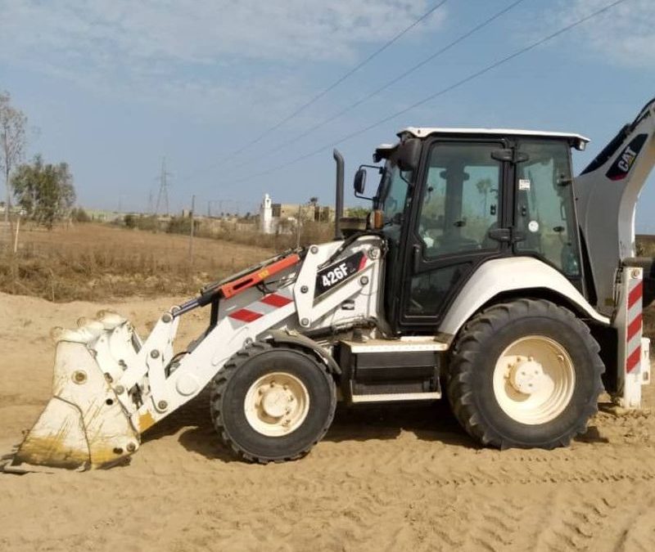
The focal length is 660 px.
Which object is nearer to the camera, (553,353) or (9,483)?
(9,483)

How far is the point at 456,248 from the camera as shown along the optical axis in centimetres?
532

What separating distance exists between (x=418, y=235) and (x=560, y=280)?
3.86 ft

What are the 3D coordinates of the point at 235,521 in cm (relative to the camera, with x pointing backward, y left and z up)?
(-392, 55, -146)

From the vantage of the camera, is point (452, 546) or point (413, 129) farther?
point (413, 129)

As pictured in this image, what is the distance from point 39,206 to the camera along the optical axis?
26.0m

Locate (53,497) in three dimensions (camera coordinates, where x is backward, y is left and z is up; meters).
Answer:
(-4.17, 1.73, -1.40)

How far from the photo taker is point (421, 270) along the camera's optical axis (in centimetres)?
527

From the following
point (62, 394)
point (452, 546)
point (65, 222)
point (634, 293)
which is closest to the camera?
point (452, 546)

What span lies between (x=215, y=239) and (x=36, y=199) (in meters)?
9.93

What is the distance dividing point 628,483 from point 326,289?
2586mm

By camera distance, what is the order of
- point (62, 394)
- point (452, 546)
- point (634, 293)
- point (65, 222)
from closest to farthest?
point (452, 546), point (62, 394), point (634, 293), point (65, 222)

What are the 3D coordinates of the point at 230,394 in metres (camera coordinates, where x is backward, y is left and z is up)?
(-4.75, 0.70, -0.85)

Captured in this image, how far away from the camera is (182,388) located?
4.95m

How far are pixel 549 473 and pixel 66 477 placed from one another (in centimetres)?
329

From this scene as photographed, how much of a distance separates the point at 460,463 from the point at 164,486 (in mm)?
2088

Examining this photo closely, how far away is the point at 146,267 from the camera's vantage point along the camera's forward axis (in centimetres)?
1593

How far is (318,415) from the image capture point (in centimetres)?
488

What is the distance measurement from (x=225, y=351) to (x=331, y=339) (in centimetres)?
89

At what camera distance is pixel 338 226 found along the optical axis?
5688 millimetres

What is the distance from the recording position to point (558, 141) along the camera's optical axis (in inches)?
213

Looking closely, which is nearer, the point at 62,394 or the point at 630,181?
the point at 62,394

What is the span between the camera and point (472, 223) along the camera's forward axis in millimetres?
5336
